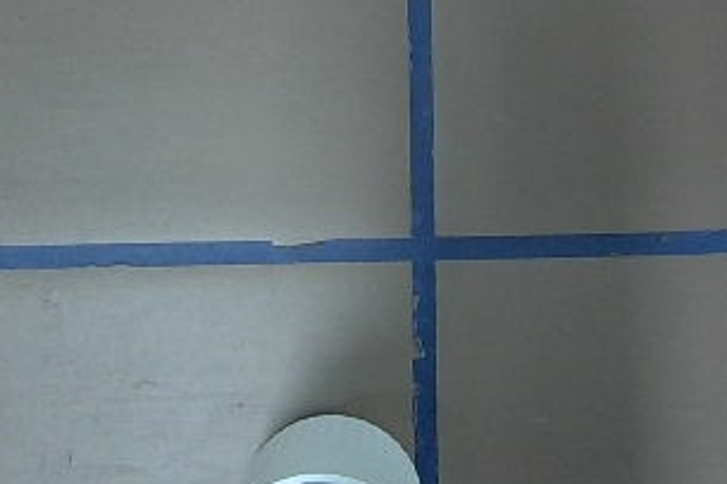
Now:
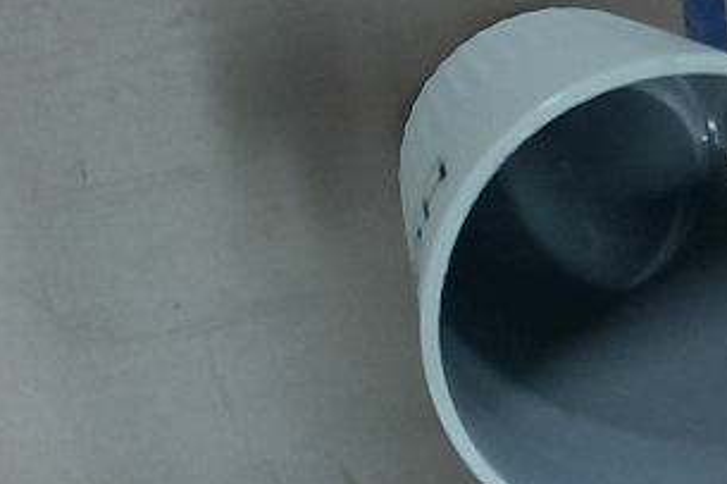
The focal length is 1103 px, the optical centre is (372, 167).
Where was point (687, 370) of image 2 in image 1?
out of view
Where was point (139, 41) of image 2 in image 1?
[117, 391]
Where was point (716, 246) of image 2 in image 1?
out of view
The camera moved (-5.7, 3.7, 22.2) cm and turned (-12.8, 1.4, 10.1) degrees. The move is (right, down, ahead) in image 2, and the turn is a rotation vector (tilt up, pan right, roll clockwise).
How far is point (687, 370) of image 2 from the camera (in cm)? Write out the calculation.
In image 1: out of view, so can't triangulate
Depth: about 23.2 cm
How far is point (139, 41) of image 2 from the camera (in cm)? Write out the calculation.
In image 1: (117, 391)
Lens distortion: small
With the camera's turn undone = (117, 391) rotated by (12.8, -1.4, -10.1) degrees = (116, 186)
Shift in y = 186 - 41 = 145 px
Pixels from centre = 186 - 167 = 19 px
Depth = (focal length * move down - pixels from centre * move ahead) / shift = (1103 * 3.7 - 19 * 22.2) / 145 = (4081.1 - 421.8) / 145 = 3659.3 / 145 = 25.2 cm
